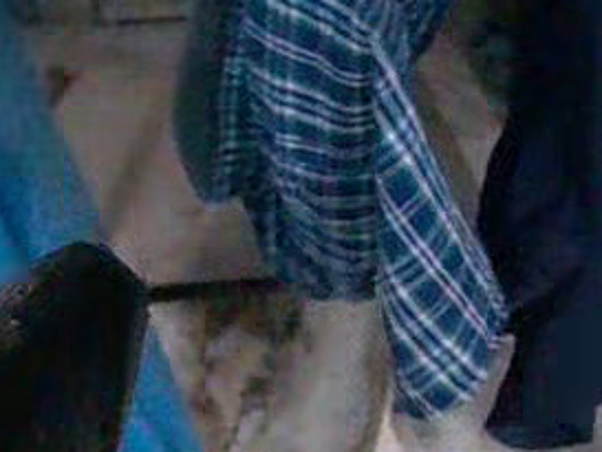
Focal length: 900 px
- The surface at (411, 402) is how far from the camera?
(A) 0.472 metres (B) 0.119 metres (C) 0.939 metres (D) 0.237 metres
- A
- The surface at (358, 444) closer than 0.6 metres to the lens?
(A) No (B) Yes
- A
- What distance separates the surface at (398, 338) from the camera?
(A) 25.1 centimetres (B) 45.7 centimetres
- B
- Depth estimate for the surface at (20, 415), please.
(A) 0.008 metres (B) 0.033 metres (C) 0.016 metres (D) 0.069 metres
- D
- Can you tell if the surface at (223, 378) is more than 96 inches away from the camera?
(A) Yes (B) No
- B
